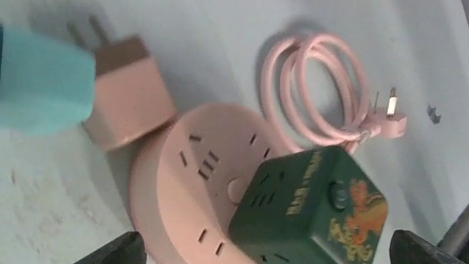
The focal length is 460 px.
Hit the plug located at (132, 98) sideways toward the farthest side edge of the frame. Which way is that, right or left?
right
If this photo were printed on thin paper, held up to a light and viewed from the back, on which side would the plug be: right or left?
right
